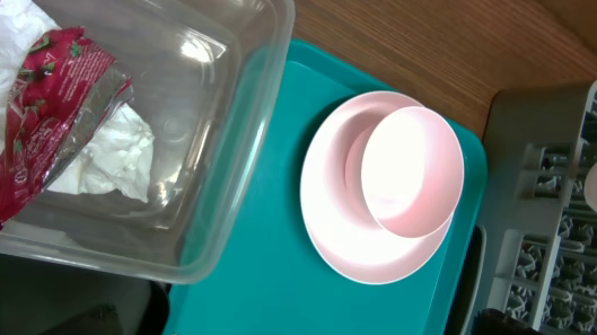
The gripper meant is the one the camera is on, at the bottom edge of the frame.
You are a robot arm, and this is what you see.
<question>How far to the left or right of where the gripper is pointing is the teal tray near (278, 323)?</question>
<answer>1.9 centimeters to the left</answer>
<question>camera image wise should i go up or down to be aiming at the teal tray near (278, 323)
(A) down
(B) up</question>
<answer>A</answer>
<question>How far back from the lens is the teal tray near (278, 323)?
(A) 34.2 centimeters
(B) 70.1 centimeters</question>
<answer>A</answer>
